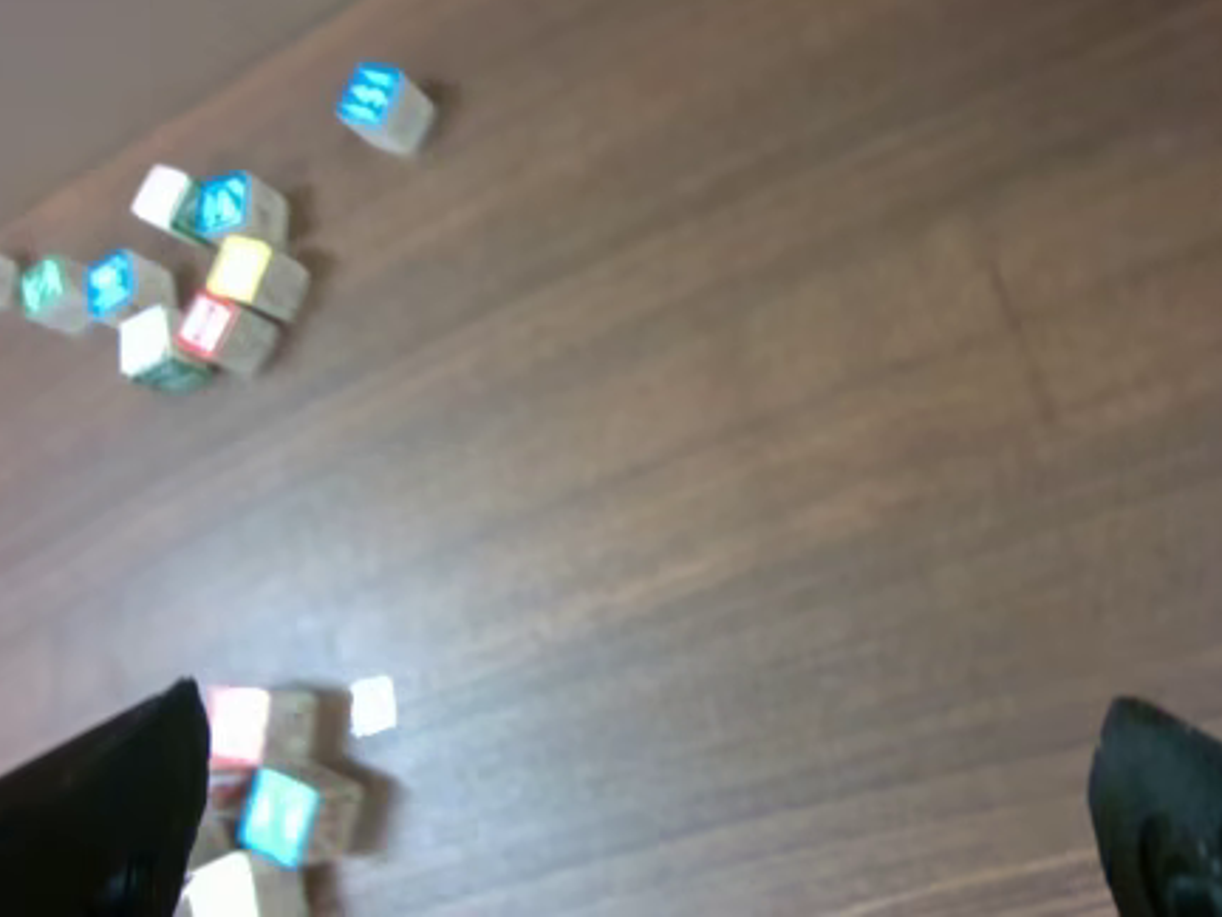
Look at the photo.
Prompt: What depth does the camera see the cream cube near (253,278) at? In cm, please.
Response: 44.3 cm.

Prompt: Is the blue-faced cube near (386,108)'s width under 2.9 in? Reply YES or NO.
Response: YES.

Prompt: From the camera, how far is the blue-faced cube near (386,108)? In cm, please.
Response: 44.6 cm.

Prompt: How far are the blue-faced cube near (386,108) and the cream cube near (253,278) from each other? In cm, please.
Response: 10.5 cm.

